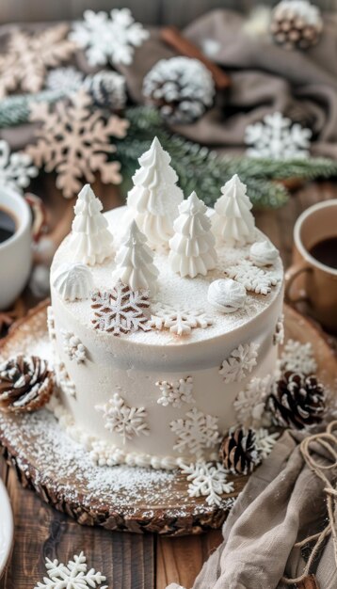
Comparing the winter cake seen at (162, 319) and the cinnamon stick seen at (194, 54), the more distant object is the cinnamon stick.
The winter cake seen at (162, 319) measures 15.8 centimetres across.
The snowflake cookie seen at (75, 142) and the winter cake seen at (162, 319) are 28.7 centimetres apart.
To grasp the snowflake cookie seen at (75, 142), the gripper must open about 8.5 centimetres.
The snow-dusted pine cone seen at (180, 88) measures 6.3 centimetres across.
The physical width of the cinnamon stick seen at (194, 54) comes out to 1.0 centimetres.
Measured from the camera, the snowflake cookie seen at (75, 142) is 110.5 centimetres away.
